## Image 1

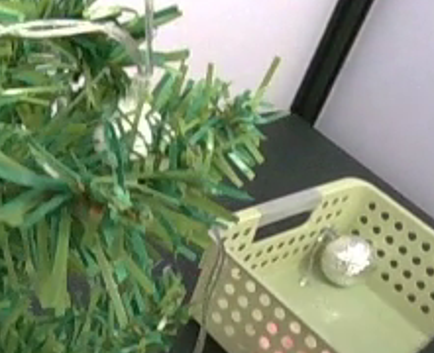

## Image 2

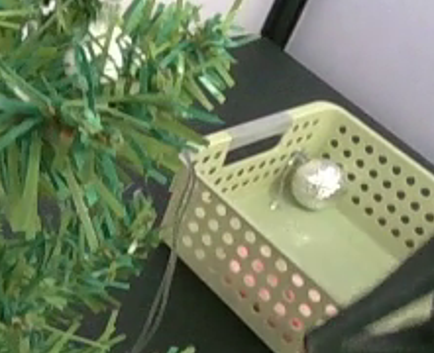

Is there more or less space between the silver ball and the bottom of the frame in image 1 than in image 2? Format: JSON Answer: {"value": "less"}
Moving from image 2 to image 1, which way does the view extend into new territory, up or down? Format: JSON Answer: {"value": "up"}
